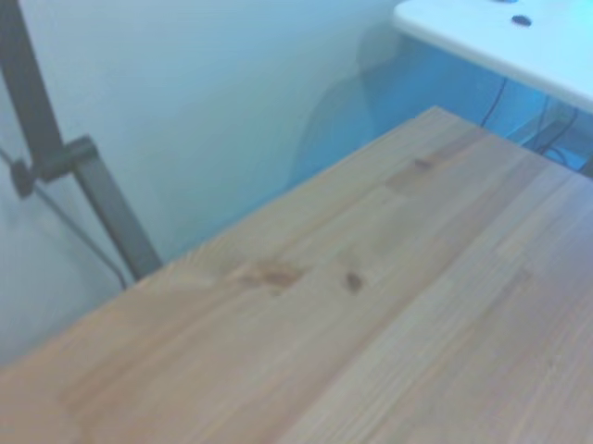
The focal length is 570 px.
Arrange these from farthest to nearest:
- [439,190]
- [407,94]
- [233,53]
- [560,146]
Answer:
1. [560,146]
2. [407,94]
3. [233,53]
4. [439,190]

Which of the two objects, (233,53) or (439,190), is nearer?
(439,190)

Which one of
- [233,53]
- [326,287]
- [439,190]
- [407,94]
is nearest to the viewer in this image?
[326,287]

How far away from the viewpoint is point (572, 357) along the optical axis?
433 millimetres

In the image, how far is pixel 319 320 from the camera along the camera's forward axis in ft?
1.460

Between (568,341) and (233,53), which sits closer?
(568,341)

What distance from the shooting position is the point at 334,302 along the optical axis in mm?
460

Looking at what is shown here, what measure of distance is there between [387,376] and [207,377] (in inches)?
5.06

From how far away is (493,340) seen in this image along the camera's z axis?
43.9 cm

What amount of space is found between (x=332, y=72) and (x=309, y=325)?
1.932 ft

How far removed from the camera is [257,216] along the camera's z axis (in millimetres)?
529

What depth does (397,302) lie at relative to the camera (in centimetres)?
46.2

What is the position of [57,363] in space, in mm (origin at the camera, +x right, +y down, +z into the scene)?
(-165, 98, 401)

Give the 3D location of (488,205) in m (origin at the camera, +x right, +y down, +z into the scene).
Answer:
(0.192, -0.019, 0.567)

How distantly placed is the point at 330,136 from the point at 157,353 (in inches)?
26.61

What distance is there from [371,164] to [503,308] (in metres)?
0.216

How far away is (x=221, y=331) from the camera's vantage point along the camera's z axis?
0.431 meters

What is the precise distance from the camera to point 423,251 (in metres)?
0.508

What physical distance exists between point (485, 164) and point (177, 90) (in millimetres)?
377

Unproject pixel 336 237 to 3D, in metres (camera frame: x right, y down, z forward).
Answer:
(0.038, 0.011, 0.516)

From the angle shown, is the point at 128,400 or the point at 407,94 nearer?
the point at 128,400

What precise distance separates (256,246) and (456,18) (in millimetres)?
621

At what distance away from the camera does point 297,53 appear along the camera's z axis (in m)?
0.842
